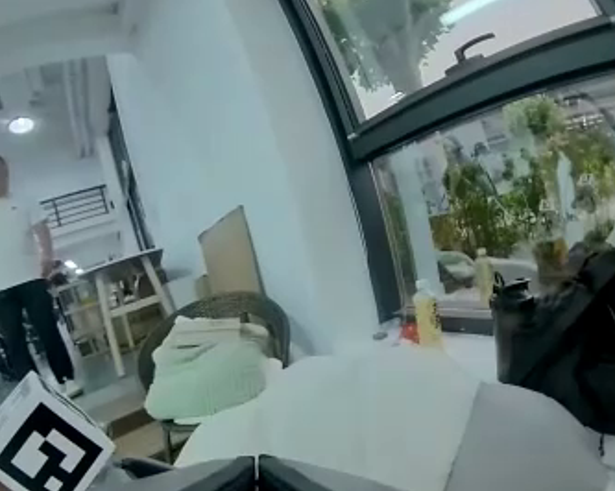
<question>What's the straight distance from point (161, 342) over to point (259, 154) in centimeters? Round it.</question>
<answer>76</answer>
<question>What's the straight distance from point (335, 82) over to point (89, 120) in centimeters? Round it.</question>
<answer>643</answer>
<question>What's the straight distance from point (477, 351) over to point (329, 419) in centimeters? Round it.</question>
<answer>47</answer>
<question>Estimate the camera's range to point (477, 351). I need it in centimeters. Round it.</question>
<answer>68</answer>
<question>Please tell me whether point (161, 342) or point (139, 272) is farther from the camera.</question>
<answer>point (139, 272)</answer>
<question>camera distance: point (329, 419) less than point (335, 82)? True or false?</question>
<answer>true</answer>
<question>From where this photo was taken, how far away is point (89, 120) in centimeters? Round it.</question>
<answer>487</answer>
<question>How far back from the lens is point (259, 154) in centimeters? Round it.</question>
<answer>95</answer>
